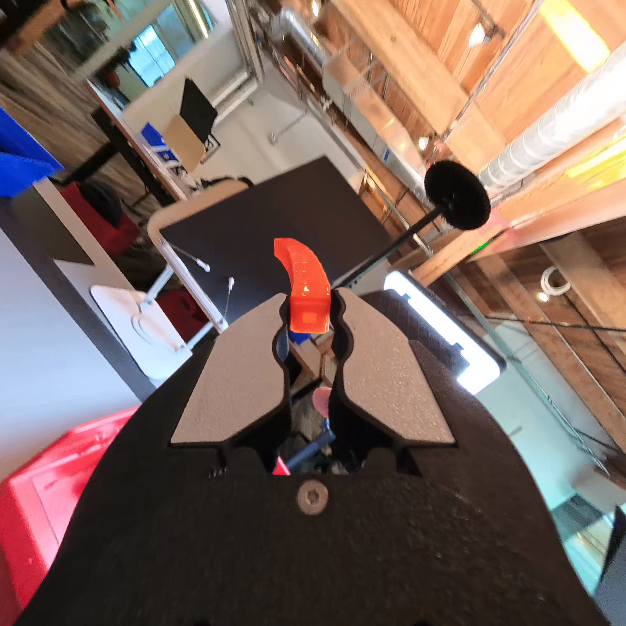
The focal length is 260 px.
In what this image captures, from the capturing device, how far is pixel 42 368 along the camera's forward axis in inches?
13.19

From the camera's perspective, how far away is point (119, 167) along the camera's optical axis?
3.473 metres

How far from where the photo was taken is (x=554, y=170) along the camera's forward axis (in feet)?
6.212

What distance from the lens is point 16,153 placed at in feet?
1.550

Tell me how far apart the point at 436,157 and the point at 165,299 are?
10.694 ft

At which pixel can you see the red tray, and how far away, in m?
(51, 481), 0.259 m

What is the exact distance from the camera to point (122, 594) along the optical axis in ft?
0.128

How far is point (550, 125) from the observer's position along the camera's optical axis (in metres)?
1.476

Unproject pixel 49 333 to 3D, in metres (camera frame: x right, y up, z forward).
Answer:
(-0.375, -0.029, 0.374)

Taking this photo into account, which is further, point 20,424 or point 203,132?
point 203,132

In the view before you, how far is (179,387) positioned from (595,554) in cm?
651.4

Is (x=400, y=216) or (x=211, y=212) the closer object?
(x=211, y=212)

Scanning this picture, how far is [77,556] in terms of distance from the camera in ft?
0.150

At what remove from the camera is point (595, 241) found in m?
2.531

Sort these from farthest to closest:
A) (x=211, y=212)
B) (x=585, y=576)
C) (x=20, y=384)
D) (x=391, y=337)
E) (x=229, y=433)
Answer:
(x=585, y=576)
(x=211, y=212)
(x=20, y=384)
(x=391, y=337)
(x=229, y=433)

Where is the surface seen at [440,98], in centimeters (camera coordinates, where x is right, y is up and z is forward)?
(129.0, 216.0, 264.7)

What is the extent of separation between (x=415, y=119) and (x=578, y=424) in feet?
17.888

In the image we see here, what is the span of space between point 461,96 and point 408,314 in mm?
3417
